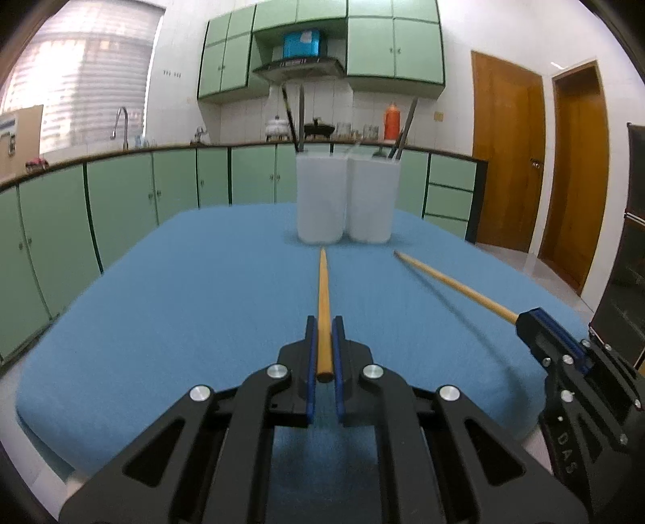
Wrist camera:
**which is deeper the blue cloth at x=182, y=306 or point x=199, y=123**
point x=199, y=123

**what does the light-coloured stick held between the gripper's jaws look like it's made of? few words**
wood or bamboo

**How much further away from here is point x=119, y=257 than point x=380, y=233 (meters)? A rough figure will do.**
about 0.7 m

**For point x=149, y=284 and point x=293, y=149, which is farther from the camera?**
point x=293, y=149

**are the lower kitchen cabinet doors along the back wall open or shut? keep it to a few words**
they're shut

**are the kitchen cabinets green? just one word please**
yes

**Tell me how far it is between point x=415, y=122 and the blue cloth at x=182, y=306. (in meters) A rough figure will do.**
about 2.4 m

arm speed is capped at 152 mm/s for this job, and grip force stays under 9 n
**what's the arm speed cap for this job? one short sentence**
the arm speed is capped at 152 mm/s.

